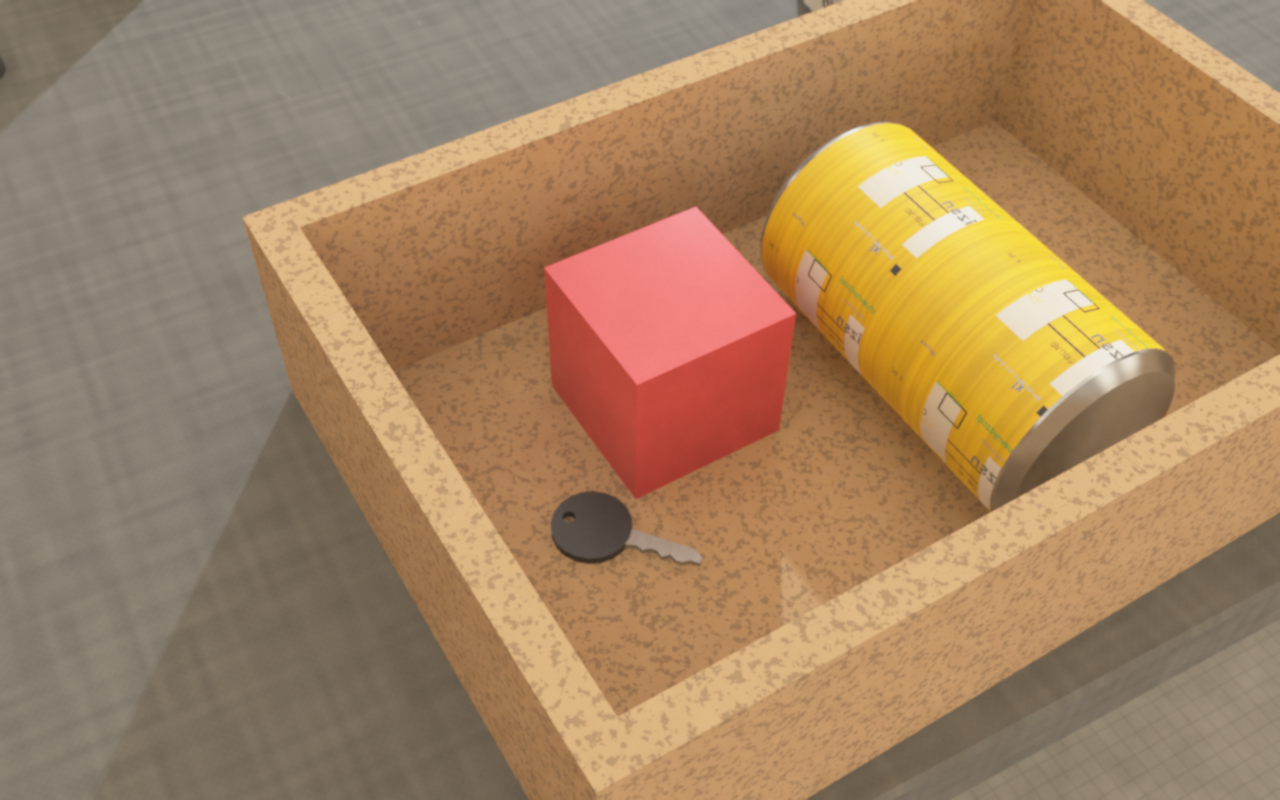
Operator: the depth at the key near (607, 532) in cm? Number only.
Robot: 39.6
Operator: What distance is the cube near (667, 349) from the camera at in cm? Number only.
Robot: 37.5
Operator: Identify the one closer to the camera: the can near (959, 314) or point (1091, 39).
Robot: can near (959, 314)
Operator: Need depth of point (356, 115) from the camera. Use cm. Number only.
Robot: 53.0
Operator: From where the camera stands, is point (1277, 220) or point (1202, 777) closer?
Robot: point (1277, 220)
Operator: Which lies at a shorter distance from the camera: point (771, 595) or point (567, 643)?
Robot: point (567, 643)
